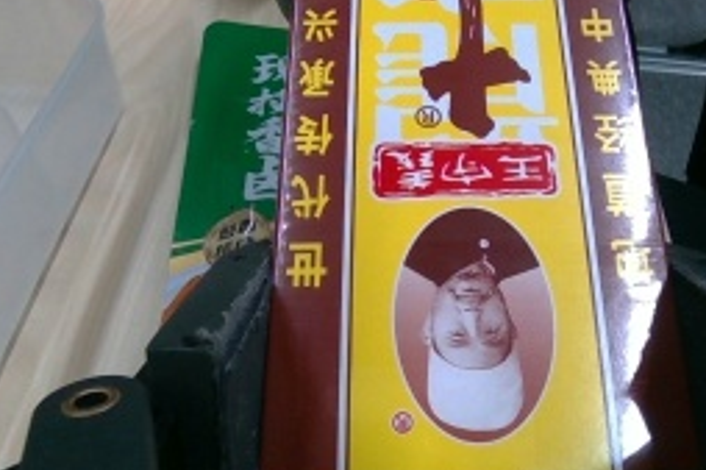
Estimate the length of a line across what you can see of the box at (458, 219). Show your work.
Real span ~ 5.2 cm
Edge pixels: (279, 219), (660, 219)
Span in the image = 660 - 279 = 381 px
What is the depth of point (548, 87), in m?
0.089
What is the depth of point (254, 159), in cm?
24.8
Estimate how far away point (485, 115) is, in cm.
8.8
